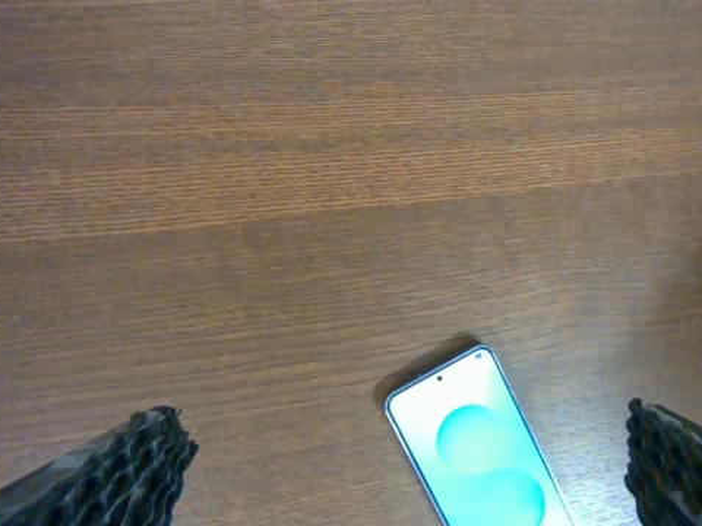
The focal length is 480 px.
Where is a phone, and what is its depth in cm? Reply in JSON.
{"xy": [455, 411], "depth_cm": 27.1}
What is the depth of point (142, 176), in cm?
24.4
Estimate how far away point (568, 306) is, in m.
0.29
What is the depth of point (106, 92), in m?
0.24
